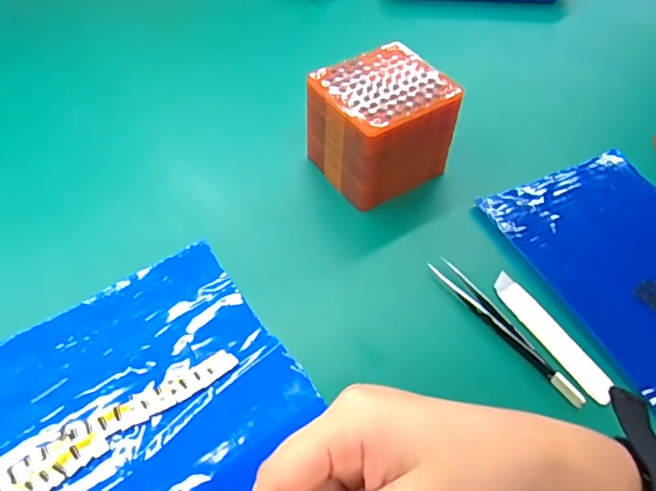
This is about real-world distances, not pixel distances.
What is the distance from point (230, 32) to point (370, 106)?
27.4 cm

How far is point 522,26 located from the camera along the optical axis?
23.88 inches

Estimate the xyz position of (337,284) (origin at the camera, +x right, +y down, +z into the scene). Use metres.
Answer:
(0.006, 0.027, 0.376)

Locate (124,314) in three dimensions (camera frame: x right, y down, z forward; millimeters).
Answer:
(-139, 47, 364)

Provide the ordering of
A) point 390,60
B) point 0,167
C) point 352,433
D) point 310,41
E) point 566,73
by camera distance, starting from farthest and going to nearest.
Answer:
point 310,41 > point 566,73 > point 0,167 > point 390,60 > point 352,433

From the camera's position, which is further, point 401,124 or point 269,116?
point 269,116

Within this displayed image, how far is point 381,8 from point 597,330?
1.496ft

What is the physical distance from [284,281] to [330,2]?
405 millimetres

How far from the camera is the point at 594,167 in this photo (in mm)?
445

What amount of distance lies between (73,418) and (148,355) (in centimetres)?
5.5

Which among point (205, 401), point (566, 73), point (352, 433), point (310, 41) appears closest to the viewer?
point (352, 433)

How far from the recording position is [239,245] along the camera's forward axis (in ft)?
1.310

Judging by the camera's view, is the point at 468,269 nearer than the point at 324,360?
No

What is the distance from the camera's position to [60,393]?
33.0 cm

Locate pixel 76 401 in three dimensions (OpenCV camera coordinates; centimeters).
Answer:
(-15.3, 9.5, 32.7)

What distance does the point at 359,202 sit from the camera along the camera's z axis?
41.8cm

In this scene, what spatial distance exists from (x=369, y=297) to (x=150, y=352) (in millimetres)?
149

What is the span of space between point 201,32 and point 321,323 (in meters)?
0.389

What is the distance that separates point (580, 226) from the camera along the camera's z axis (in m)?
0.409

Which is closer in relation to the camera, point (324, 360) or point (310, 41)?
point (324, 360)

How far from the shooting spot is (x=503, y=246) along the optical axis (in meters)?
0.396

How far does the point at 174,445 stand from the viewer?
0.312 meters

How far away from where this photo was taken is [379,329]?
35.5cm
